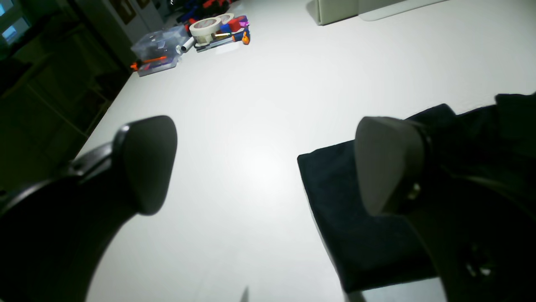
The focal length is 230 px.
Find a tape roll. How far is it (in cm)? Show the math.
Pixel: (205, 27)
Endpoints: (193, 36), (221, 23)
Apparent span = sqrt((221 - 193)**2 + (36 - 23)**2) = 31 px
Real span ~ 10.6 cm
Depth = focal length * real span / apparent span = 230 * 10.6 / 31 = 78.6 cm
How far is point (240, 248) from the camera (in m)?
0.283
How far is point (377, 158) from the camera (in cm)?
7.5
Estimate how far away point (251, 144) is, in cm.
39.6
